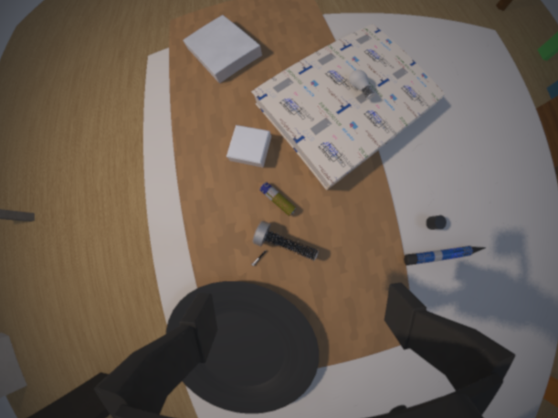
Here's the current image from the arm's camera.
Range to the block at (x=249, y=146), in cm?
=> 30.1 cm.
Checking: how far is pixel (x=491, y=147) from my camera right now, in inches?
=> 11.8 in.
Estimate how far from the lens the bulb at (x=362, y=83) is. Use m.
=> 0.266 m.
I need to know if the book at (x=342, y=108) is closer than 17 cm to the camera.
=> No.
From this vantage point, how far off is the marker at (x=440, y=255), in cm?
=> 28.0 cm.
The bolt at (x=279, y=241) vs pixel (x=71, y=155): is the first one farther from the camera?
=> No.
